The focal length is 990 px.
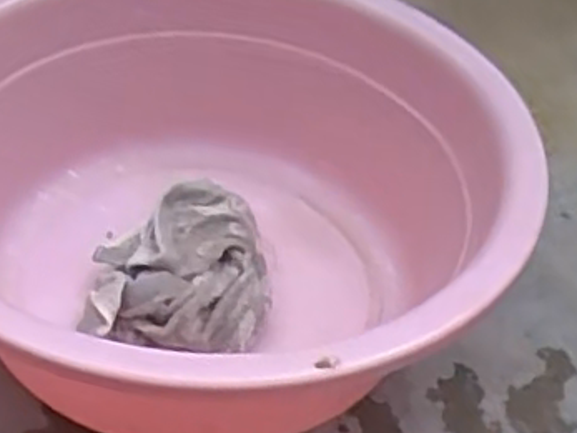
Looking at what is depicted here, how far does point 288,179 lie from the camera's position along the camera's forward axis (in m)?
0.863

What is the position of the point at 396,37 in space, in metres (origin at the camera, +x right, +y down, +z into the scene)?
(0.082, -0.138, 0.768)

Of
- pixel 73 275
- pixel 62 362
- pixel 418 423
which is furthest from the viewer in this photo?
pixel 73 275

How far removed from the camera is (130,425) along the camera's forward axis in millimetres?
634

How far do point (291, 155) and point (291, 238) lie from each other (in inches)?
3.57

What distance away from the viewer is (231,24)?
0.819 m

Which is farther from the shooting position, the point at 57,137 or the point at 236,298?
the point at 57,137

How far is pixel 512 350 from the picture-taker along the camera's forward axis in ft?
2.509

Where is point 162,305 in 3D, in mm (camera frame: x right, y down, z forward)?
(-88, 62, 688)

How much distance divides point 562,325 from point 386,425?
178 mm

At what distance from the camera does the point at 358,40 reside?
2.582ft

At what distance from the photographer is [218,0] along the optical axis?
810mm

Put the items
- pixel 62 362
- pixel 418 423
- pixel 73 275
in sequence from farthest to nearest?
pixel 73 275
pixel 418 423
pixel 62 362

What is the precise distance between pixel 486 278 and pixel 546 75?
505 mm

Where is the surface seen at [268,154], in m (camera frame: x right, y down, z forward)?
(-0.018, -0.055, 0.866)

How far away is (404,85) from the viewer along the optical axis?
2.585ft

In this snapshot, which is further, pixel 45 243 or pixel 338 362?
pixel 45 243

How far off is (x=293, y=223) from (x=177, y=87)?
0.153 meters

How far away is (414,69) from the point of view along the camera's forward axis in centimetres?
77.2

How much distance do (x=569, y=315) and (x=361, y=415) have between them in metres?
0.203

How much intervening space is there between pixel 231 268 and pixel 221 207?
0.052m

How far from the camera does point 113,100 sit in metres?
0.827

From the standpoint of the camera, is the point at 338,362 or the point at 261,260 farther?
the point at 261,260
